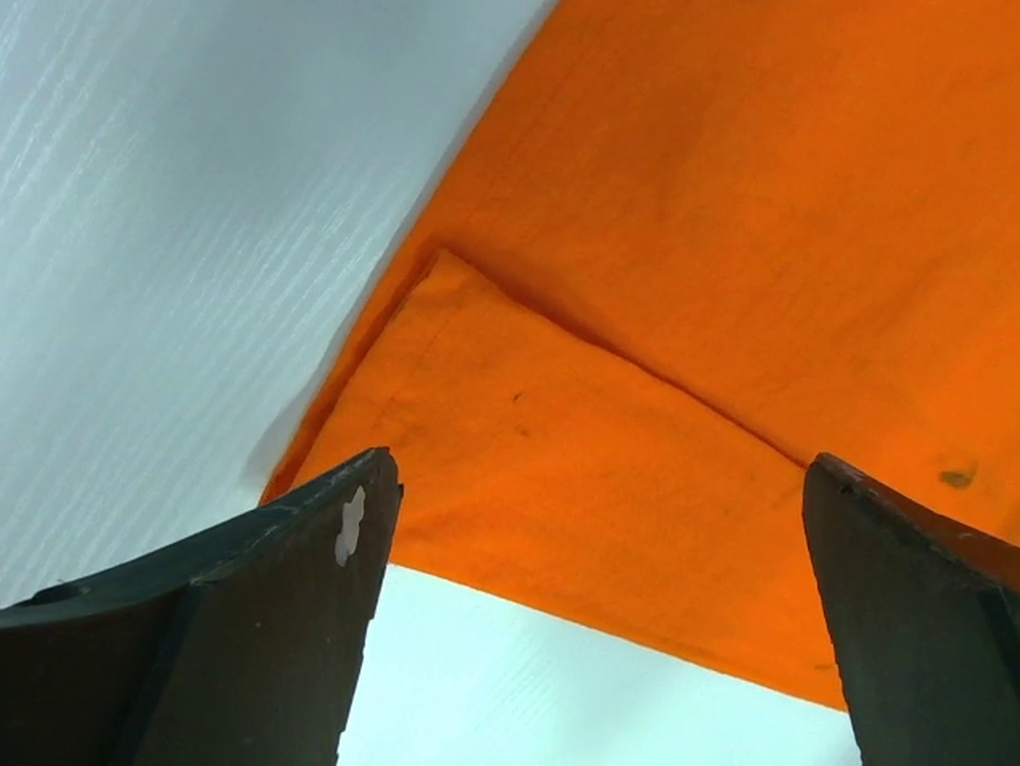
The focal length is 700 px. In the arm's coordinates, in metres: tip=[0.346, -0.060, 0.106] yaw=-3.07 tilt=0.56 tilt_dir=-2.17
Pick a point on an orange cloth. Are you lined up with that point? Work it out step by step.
Orange cloth: pixel (855, 226)
Where the gripper would land: (499, 334)
Offset right in the picture ≈ 0.133 m
Offset up in the picture ≈ 0.025 m
Picture right, in the arm's axes = (cos(yaw), sin(yaw)) = (cos(-3.07), sin(-3.07)) = (-0.997, -0.072)
Picture up, in the arm's axes = (-sin(yaw), cos(yaw)) = (0.072, -0.997)
Move = offset right · picture right + offset up · picture up = 0.133 · (-0.997, -0.072) + 0.025 · (0.072, -0.997) = (-0.131, -0.035) m
Goal = tip + move = (0.346, -0.060) + (-0.131, -0.035) = (0.215, -0.095) m
Distance to move = √((-0.131)² + (-0.035)²) = 0.136 m
Lined up (within 0.02 m)? 0.136 ≥ 0.02, so no
